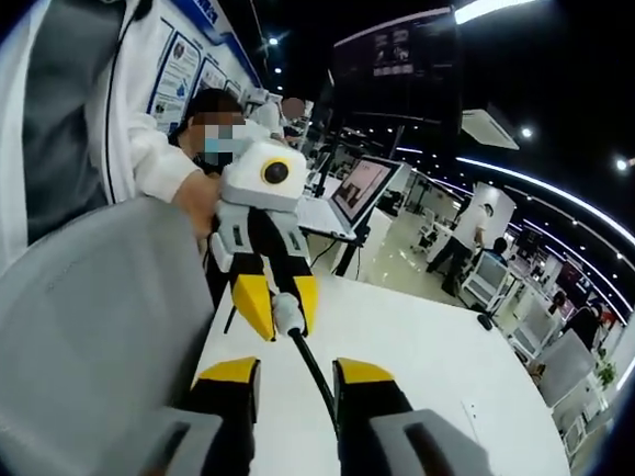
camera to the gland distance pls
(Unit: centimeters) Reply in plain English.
15.2cm.
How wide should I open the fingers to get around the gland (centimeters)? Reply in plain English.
The gland: about 1.9cm.
